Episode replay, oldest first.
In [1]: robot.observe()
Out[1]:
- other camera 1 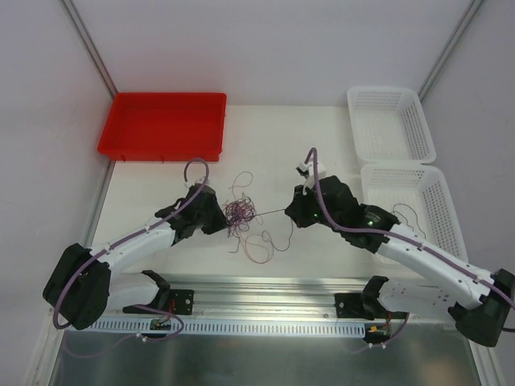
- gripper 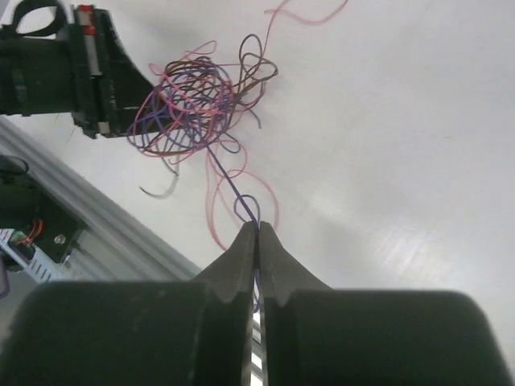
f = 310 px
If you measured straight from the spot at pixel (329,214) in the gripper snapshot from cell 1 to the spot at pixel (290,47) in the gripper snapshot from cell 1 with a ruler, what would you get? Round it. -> About 8 in, straight-line.
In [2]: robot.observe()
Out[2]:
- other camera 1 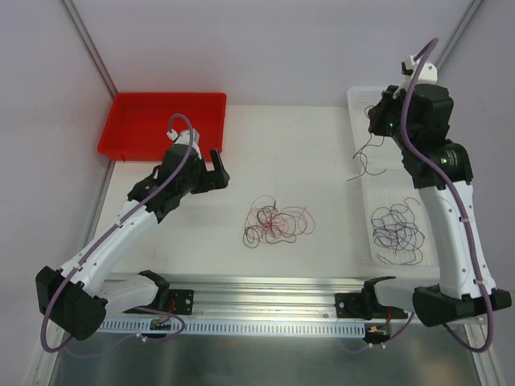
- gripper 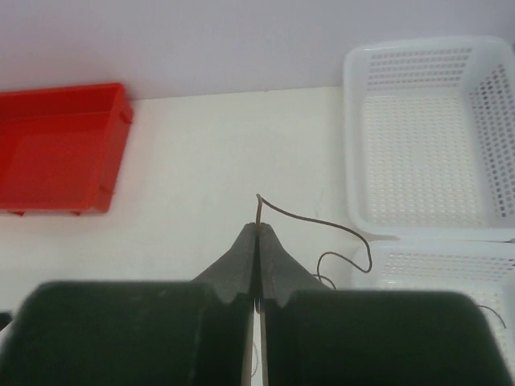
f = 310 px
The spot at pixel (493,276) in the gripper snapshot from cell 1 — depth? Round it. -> 11 in, roughly.
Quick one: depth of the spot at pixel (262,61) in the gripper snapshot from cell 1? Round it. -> It's 15 in away.
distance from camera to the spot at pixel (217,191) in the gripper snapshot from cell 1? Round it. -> Somewhere near 15 in.
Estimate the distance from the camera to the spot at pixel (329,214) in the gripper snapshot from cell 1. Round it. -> Maybe 13 in.
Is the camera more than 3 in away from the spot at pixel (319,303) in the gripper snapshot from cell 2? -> no
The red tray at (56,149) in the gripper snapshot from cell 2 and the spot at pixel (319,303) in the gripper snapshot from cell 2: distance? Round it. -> Roughly 34 in in a straight line.
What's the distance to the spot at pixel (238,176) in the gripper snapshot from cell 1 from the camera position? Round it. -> Roughly 15 in from the viewpoint.
